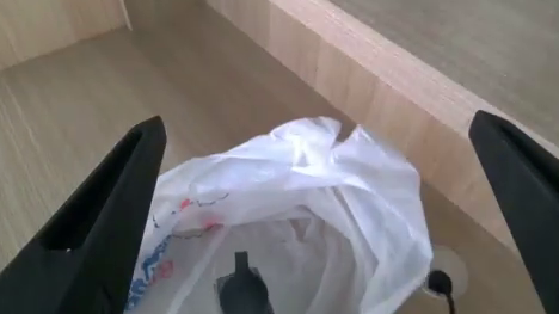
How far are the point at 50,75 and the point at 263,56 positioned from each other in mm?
310

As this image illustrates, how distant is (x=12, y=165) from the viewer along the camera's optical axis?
0.470 m

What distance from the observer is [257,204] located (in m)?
0.390

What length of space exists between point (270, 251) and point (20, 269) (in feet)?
1.068

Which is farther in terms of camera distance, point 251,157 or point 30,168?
point 30,168

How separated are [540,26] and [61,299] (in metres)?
0.256

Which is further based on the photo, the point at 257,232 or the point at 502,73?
the point at 257,232

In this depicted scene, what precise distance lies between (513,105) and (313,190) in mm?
214

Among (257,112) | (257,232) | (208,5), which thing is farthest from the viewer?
(208,5)

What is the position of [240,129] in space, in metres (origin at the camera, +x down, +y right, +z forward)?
(-0.035, -0.049, 0.501)

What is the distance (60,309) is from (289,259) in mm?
325

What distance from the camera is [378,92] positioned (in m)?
0.442

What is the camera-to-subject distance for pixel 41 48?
1.948 ft

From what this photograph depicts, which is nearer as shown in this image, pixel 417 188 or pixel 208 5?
pixel 417 188

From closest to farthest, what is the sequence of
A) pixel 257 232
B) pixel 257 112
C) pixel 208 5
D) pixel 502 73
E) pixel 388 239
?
pixel 502 73, pixel 388 239, pixel 257 232, pixel 257 112, pixel 208 5

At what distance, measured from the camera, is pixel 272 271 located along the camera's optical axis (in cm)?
37.5

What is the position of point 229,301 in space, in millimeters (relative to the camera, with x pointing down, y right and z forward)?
(95, -32, 260)

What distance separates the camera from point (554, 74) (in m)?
0.189

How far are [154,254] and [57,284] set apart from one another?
1.106ft

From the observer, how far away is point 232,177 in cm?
34.9

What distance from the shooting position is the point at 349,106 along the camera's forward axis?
0.494m

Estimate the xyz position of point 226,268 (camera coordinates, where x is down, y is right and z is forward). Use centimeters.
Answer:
(10.7, -5.1, 38.0)

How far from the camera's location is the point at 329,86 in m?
0.507
